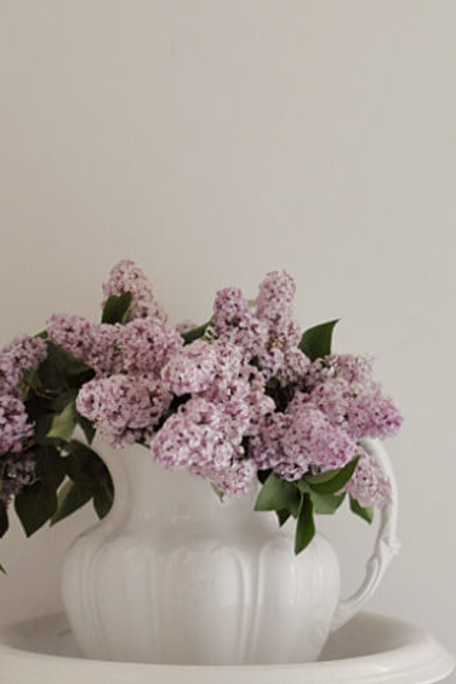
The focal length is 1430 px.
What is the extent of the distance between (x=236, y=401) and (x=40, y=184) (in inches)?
17.9

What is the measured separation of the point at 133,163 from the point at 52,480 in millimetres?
360

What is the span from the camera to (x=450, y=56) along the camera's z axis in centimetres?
140

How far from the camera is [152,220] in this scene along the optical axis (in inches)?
55.6

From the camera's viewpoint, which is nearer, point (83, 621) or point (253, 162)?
point (83, 621)

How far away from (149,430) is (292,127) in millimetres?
433

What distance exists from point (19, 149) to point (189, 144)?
17 centimetres

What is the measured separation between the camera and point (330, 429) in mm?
1070

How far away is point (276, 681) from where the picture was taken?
1.08 meters

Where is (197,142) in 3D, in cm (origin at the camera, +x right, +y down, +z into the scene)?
(-3, -20, 141)

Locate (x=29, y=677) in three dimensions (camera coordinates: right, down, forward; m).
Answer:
(-0.15, 0.25, 1.11)

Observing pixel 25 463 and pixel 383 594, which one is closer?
pixel 25 463

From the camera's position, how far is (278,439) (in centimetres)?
108

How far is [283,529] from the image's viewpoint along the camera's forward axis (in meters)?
1.21

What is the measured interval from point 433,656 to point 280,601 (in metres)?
0.14

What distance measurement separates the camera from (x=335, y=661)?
3.66ft

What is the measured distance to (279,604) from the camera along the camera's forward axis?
1.14 meters

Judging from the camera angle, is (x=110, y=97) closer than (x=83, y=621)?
No

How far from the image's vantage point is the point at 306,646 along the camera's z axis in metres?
1.17

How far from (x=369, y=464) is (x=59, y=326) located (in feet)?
0.90

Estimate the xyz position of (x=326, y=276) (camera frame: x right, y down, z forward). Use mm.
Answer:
(97, -65, 1407)
